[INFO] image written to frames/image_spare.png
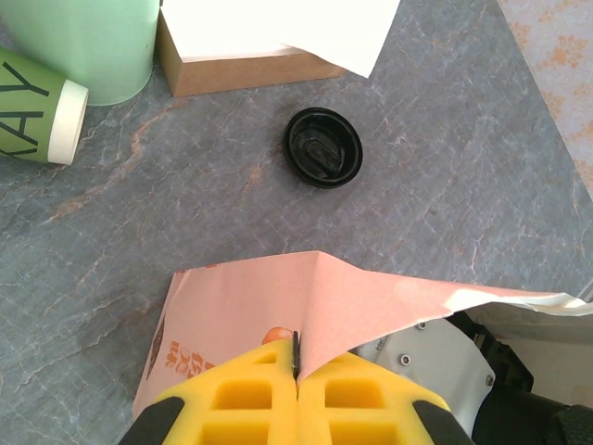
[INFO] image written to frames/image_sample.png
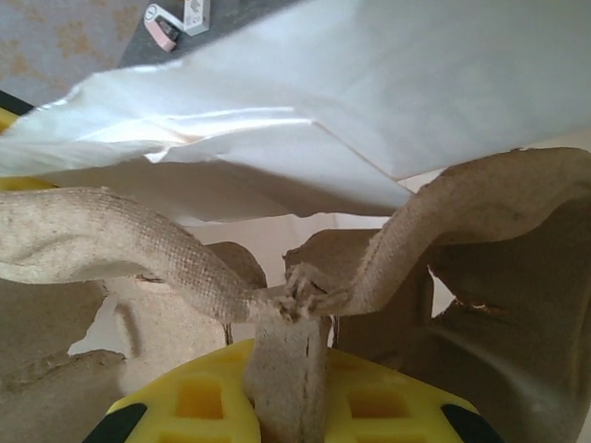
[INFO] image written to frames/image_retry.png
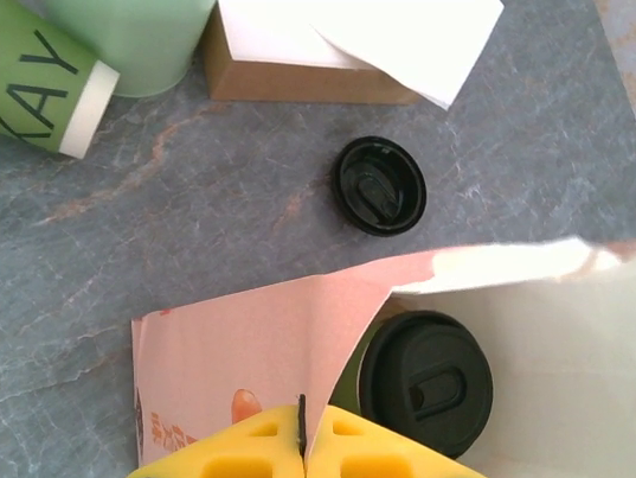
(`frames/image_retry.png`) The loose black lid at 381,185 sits 42.8 cm from the camera.
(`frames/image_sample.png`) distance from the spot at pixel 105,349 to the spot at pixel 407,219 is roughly 11.4 cm
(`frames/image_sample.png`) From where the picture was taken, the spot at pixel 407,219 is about 6.2 cm away.
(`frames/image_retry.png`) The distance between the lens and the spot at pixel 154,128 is 34.4 cm.
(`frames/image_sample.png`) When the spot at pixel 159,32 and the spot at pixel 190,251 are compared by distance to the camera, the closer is the spot at pixel 190,251.
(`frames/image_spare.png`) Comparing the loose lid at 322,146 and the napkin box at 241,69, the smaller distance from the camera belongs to the napkin box.
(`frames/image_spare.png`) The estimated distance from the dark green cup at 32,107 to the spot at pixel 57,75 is 3.3 cm.
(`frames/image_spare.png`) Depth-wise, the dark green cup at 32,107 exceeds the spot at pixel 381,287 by 14.4 cm.
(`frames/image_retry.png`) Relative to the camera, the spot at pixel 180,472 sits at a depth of 6.4 cm.
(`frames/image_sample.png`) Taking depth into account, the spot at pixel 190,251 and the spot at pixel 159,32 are 52.4 cm apart.
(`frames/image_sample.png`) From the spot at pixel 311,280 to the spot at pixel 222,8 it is 51.7 cm.
